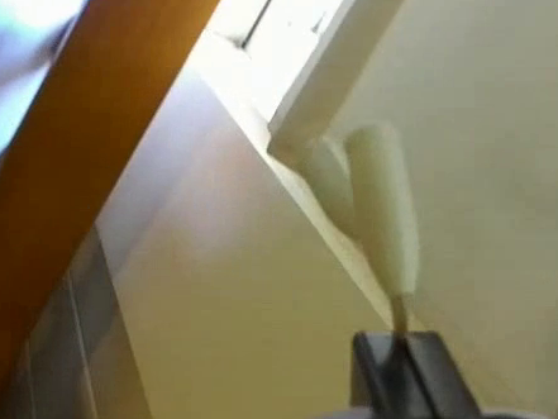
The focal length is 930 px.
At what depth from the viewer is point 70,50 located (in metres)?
0.510

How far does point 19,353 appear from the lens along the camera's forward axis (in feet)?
1.883

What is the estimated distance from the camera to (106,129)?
53.0cm

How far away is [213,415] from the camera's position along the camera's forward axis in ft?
1.506

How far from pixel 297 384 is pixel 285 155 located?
0.510 ft

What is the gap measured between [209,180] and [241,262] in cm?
9.3

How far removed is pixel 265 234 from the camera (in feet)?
1.633

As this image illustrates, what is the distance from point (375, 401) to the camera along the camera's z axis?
14.2 centimetres

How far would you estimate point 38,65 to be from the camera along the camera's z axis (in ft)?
1.998

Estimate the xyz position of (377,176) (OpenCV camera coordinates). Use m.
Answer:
(0.018, -0.006, 0.177)

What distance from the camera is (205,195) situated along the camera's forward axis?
57.7cm

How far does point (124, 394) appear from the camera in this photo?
1.809 feet

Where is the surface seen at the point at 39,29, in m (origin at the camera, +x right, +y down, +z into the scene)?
(-0.154, -0.115, 0.601)

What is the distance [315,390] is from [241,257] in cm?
12.8

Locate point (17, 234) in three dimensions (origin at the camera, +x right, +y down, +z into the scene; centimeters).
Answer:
(-15.5, 1.5, 54.2)
